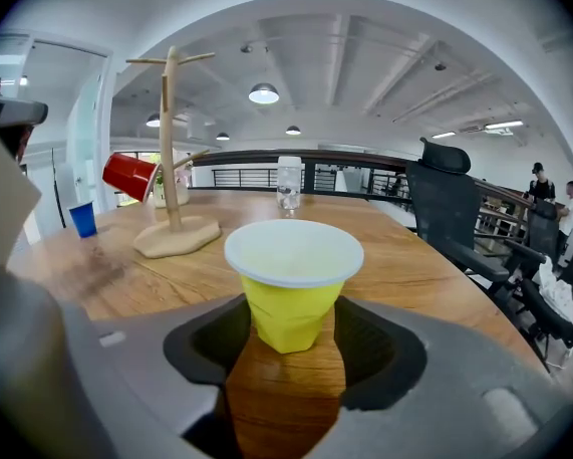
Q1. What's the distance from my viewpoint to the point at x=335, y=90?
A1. 357.8 cm from the camera.

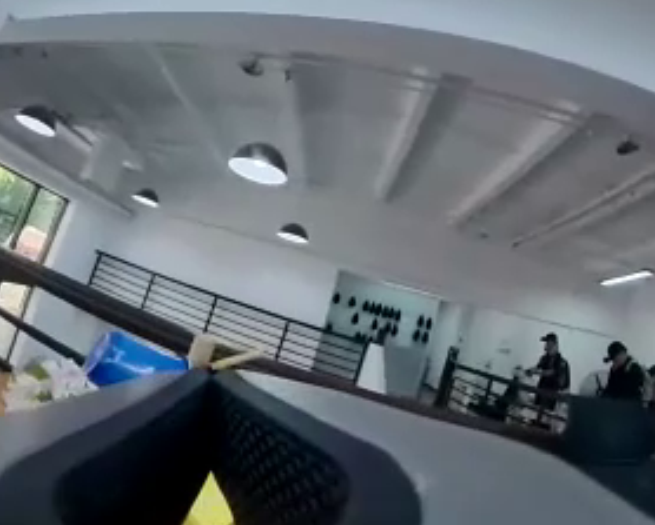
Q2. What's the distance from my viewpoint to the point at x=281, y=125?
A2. 477.8 cm from the camera.

